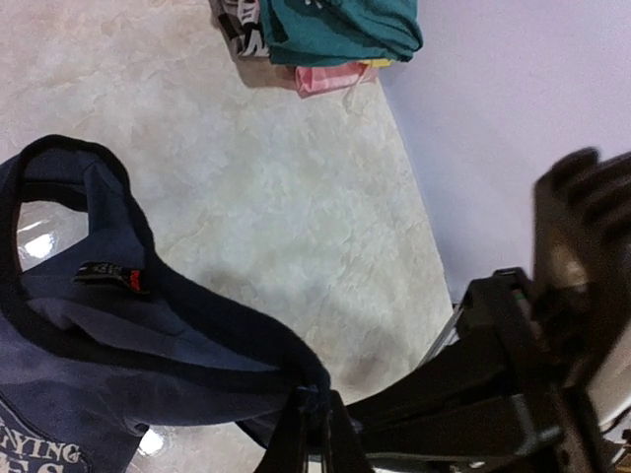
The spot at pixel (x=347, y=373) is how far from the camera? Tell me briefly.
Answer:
Approximately 393mm.
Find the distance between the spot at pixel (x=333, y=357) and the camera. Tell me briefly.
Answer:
Roughly 381mm from the viewpoint.
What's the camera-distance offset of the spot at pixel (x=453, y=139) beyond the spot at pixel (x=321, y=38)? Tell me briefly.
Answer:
The gap is 228mm.
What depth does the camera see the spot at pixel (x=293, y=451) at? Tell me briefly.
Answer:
Approximately 62mm.
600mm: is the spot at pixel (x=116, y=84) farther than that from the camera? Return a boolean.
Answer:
False
